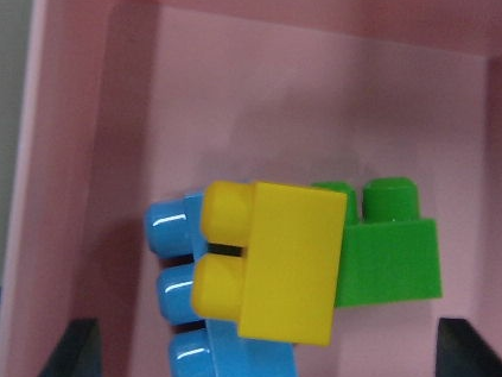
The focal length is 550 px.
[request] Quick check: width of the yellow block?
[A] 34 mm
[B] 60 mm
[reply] [B]
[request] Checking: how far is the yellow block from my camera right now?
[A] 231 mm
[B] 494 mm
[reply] [A]
